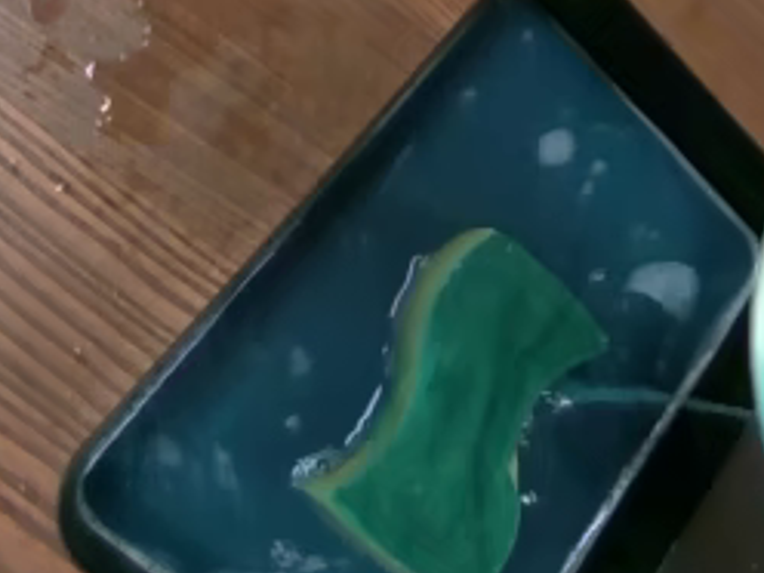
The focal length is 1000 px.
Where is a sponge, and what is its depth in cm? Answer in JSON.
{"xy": [460, 408], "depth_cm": 37.0}
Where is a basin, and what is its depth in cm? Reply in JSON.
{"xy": [254, 361], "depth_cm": 34.4}
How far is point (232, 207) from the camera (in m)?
0.349
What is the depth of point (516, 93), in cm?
40.0
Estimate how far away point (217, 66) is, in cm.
35.3
